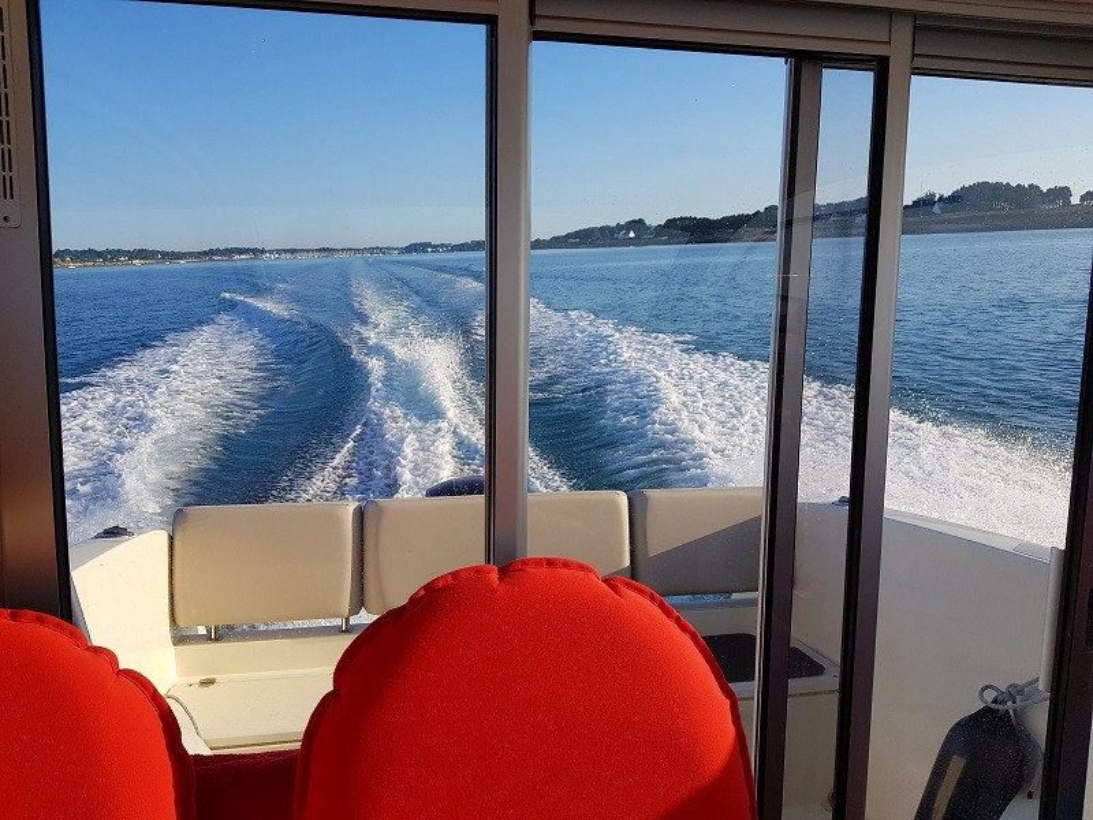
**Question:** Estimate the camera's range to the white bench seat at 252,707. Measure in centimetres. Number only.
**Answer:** 395.2

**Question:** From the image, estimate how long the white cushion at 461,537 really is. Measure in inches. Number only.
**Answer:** 28.5

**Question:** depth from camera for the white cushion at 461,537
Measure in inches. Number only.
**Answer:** 153.7

